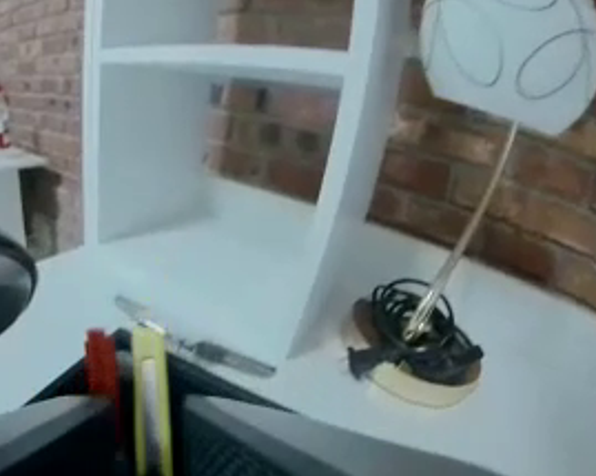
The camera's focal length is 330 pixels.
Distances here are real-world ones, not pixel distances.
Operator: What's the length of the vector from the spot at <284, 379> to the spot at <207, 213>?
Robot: around 13.7 inches
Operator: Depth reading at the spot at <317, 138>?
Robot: around 21.7 inches
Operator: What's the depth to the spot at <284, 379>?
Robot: around 11.4 inches
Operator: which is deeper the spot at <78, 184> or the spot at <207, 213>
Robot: the spot at <78, 184>
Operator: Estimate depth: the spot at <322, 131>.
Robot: around 21.4 inches
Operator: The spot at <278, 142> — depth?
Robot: around 22.6 inches
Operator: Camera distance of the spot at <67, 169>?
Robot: around 32.0 inches
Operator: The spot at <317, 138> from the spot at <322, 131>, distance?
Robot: around 0.5 inches
